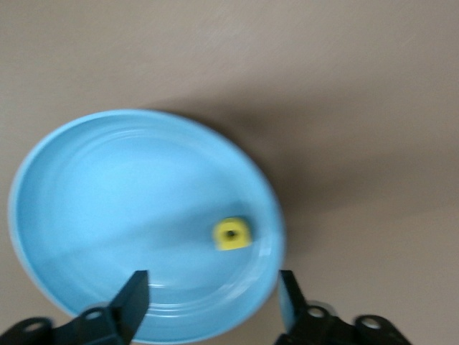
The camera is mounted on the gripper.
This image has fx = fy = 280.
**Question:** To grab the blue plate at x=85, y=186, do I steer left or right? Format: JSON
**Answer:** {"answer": "left"}

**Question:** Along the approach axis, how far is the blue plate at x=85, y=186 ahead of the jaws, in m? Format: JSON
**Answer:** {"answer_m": 0.056}

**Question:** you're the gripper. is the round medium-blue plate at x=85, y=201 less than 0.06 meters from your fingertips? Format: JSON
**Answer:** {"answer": false}

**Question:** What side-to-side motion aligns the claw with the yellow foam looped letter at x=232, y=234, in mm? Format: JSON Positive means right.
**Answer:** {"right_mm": 11}

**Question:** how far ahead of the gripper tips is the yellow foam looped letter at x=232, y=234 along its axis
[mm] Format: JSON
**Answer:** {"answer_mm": 58}

